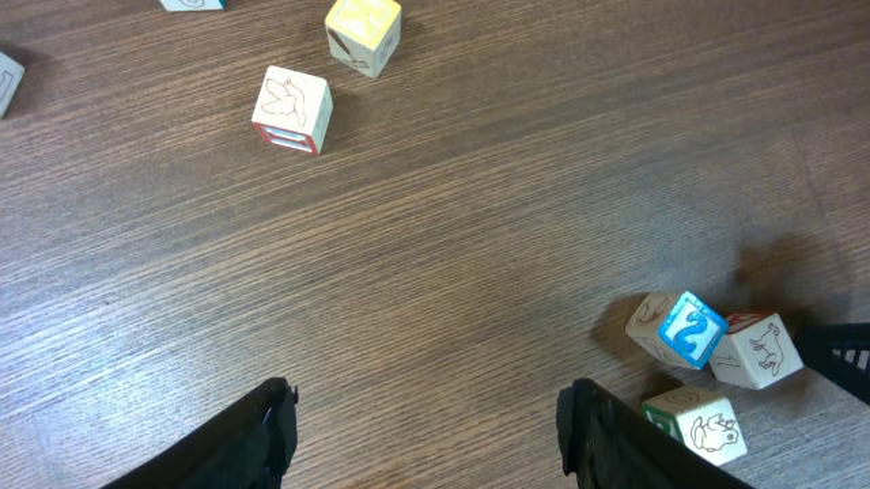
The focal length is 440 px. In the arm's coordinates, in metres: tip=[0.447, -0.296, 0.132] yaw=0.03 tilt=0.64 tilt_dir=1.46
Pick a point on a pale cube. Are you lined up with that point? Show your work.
Pale cube: at (294, 102)
Going straight down, the gripper lands at: (406, 355)
Offset right in the picture ≈ -0.057 m
Offset up in the picture ≈ 0.121 m
Picture right, in the arm's axes = (cos(yaw), sin(yaw)) = (cos(0.03), sin(0.03)) = (1.000, 0.030)
Picture up, in the arm's axes = (-sin(yaw), cos(yaw)) = (-0.030, 1.000)
Move = offset right · picture right + offset up · picture up = -0.057 · (1.000, 0.030) + 0.121 · (-0.030, 1.000) = (-0.061, 0.119) m
Target = tip + move = (0.447, -0.296) + (-0.061, 0.119) = (0.386, -0.177) m
Length of the move = √((-0.061)² + 0.119²) = 0.134 m
Lined up (within 0.02 m)? 0.134 ≥ 0.02, so no
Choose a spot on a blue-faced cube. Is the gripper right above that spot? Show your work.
Blue-faced cube: at (674, 326)
Going straight down, the gripper lands at: (406, 355)
Offset right in the picture ≈ 0.133 m
Offset up in the picture ≈ 0.016 m
Picture right, in the arm's axes = (cos(yaw), sin(yaw)) = (cos(0.03), sin(0.03)) = (1.000, 0.030)
Picture up, in the arm's axes = (-sin(yaw), cos(yaw)) = (-0.030, 1.000)
Move = offset right · picture right + offset up · picture up = 0.133 · (1.000, 0.030) + 0.016 · (-0.030, 1.000) = (0.133, 0.020) m
Target = tip + move = (0.447, -0.296) + (0.133, 0.020) = (0.580, -0.276) m
Length of the move = √(0.133² + 0.020²) = 0.134 m
Lined up (within 0.02 m)? 0.134 ≥ 0.02, so no
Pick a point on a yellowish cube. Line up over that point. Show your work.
Yellowish cube: at (363, 21)
Going straight down, the gripper lands at: (406, 355)
Offset right in the picture ≈ -0.026 m
Offset up in the picture ≈ 0.167 m
Picture right, in the arm's axes = (cos(yaw), sin(yaw)) = (cos(0.03), sin(0.03)) = (1.000, 0.030)
Picture up, in the arm's axes = (-sin(yaw), cos(yaw)) = (-0.030, 1.000)
Move = offset right · picture right + offset up · picture up = -0.026 · (1.000, 0.030) + 0.167 · (-0.030, 1.000) = (-0.031, 0.166) m
Target = tip + move = (0.447, -0.296) + (-0.031, 0.166) = (0.416, -0.130) m
Length of the move = √((-0.031)² + 0.166²) = 0.169 m
Lined up to begin with (within 0.02 m)? 0.169 ≥ 0.02, so no
